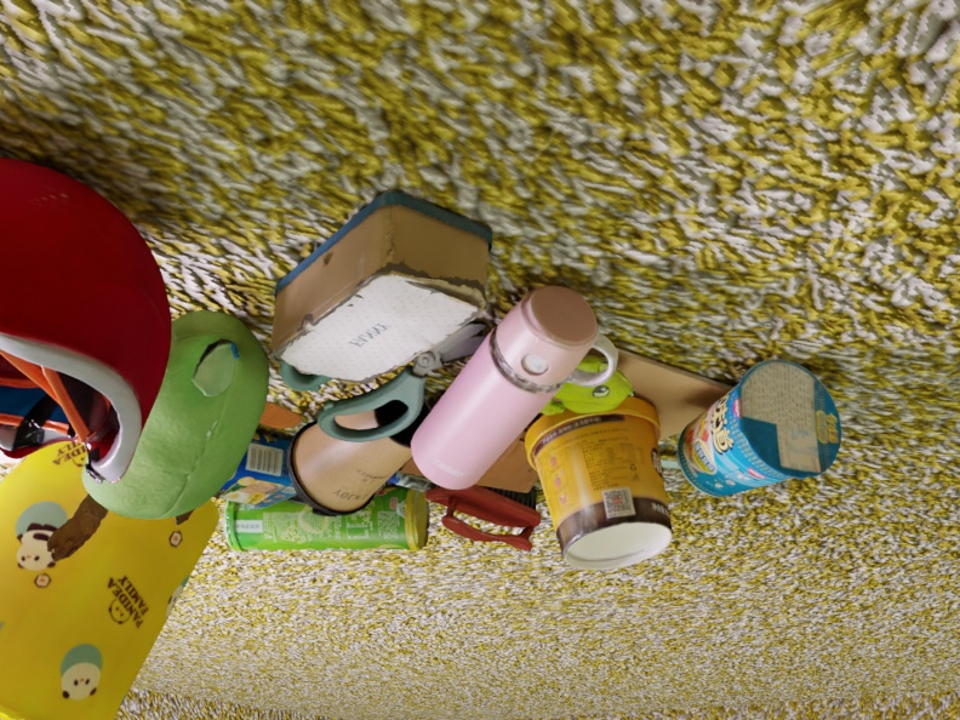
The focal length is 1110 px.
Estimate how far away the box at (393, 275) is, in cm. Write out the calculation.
Opposite edges: (294, 368), (472, 219)
Physical size across the line of sight ≈ 15.3 cm
Size in pixels = √((472 - 294)² + (368 - 219)²) = 232 px
Depth = focal length · physical size / size in pixels = 1110 · 15.3 / 232 = 73.2 cm
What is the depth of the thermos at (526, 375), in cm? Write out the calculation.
Opposite edges: (412, 456), (594, 311)
Physical size across the line of sight ≈ 17.4 cm
Size in pixels = √((594 - 412)² + (456 - 311)²) = 233 px
Depth = focal length · physical size / size in pixels = 1110 · 17.4 / 233 = 82.9 cm
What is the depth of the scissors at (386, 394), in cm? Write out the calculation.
Opposite edges: (281, 375), (488, 330)
Physical size across the line of sight ≈ 16.5 cm
Size in pixels = √((488 - 281)² + (375 - 330)²) = 212 px
Depth = focal length · physical size / size in pixels = 1110 · 16.5 / 212 = 86.4 cm
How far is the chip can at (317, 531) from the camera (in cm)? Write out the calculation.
Opposite edges: (226, 519), (428, 518)
Physical size across the line of sight ≈ 22.1 cm
Size in pixels = √((428 - 226)² + (519 - 518)²) = 202 px
Depth = focal length · physical size / size in pixels = 1110 · 22.1 / 202 = 121.4 cm
